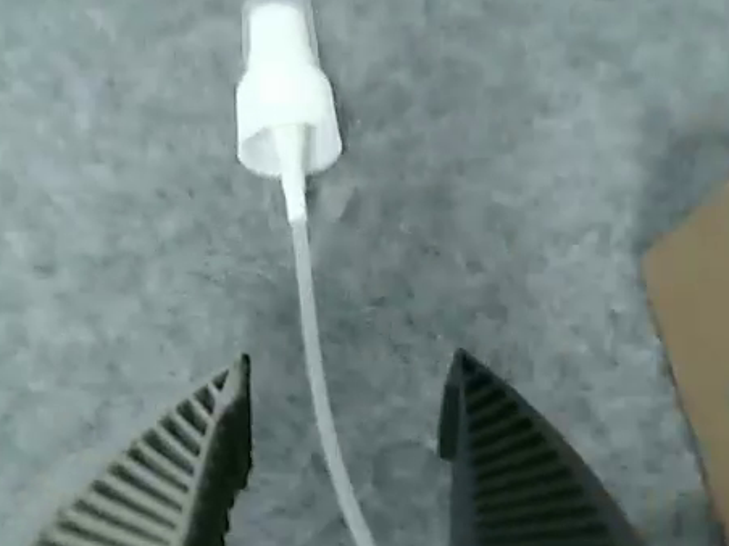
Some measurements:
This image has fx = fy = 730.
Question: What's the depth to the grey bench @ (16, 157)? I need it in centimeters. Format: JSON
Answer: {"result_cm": 17.8}

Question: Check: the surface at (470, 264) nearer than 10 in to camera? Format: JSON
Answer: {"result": true}

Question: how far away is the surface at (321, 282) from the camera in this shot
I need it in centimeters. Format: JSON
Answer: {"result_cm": 16.6}

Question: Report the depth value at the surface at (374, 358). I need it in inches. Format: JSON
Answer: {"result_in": 6.3}

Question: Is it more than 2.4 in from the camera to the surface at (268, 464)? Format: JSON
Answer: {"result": true}

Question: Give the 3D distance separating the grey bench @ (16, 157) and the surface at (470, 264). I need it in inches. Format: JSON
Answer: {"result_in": 4.5}

